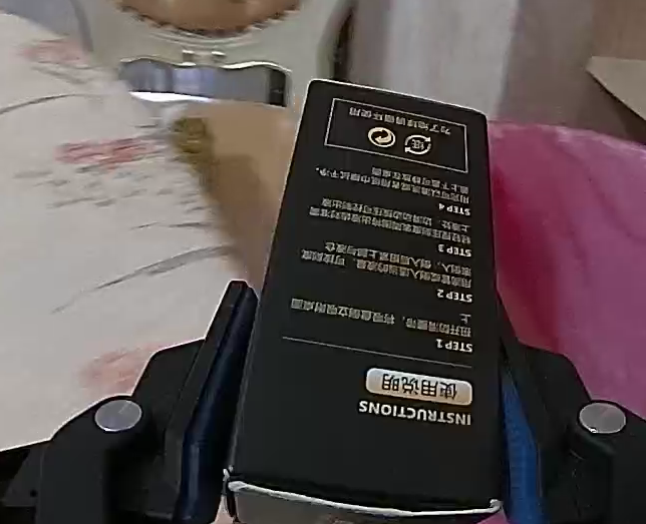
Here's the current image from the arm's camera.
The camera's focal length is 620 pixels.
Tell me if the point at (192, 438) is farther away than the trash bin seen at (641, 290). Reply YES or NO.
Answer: NO
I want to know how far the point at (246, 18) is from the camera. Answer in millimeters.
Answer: approximately 889 mm
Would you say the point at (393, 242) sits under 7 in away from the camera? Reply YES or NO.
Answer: YES
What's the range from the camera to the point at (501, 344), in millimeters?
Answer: approximately 96 mm
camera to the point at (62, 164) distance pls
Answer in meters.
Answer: approximately 0.311 m
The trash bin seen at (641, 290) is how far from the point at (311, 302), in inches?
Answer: approximately 12.7 in
